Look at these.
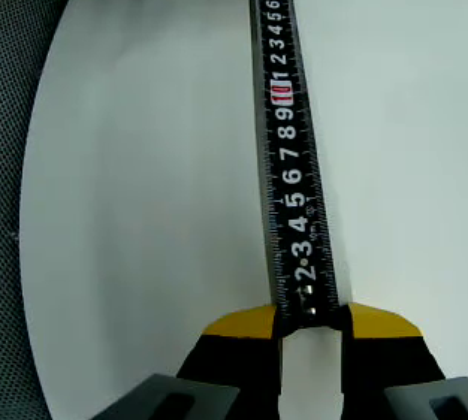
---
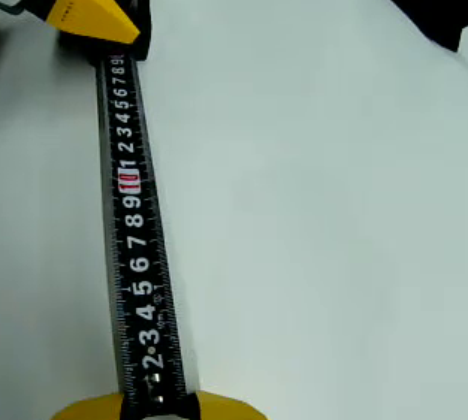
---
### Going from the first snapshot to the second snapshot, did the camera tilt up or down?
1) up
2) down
1

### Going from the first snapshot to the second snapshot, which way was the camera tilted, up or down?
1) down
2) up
2

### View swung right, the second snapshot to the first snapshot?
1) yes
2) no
2

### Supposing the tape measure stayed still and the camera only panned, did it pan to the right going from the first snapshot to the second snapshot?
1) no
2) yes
2

